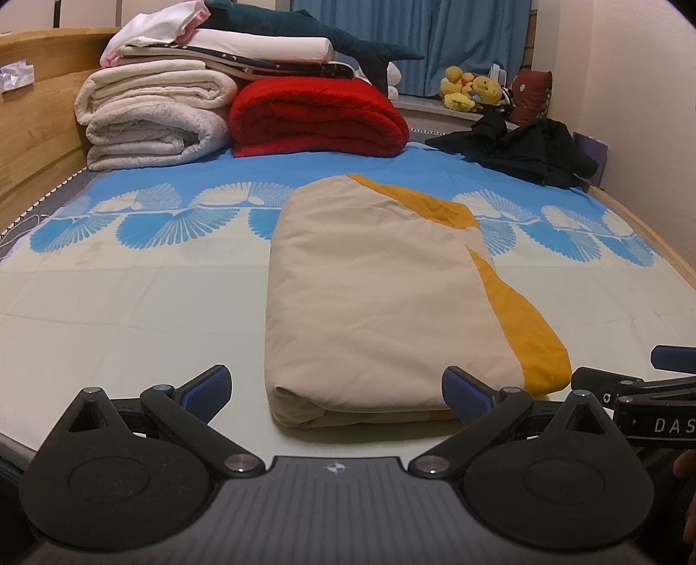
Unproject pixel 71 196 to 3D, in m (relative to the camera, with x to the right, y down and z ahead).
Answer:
(-0.819, -0.291, 0.707)

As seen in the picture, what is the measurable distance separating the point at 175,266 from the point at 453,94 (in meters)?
1.538

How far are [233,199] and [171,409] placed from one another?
0.669m

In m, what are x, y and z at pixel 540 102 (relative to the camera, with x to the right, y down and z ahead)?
(1.065, -1.000, 1.251)

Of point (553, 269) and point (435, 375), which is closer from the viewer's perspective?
point (435, 375)

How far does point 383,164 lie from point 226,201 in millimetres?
491

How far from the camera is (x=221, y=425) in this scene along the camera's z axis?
0.900 ft

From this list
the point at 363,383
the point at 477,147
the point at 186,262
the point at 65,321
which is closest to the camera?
the point at 363,383

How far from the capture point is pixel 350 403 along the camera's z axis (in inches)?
9.34

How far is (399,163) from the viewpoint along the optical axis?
3.089 feet

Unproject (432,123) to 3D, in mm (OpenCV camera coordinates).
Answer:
(451, -816, 1377)

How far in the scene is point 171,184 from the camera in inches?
29.35

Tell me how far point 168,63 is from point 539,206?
48.60 inches

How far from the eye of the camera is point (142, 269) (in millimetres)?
456

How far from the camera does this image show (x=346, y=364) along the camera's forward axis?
25.0cm

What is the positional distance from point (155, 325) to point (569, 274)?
0.701m

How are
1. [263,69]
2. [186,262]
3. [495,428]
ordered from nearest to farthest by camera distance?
[495,428], [186,262], [263,69]

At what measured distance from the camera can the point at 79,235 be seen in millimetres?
536

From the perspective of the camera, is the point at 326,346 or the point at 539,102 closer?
the point at 326,346

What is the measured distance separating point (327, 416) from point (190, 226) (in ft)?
1.545

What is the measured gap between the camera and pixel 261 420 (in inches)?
11.13

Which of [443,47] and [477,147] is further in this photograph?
[443,47]

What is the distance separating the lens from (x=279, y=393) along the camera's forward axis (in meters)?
0.241
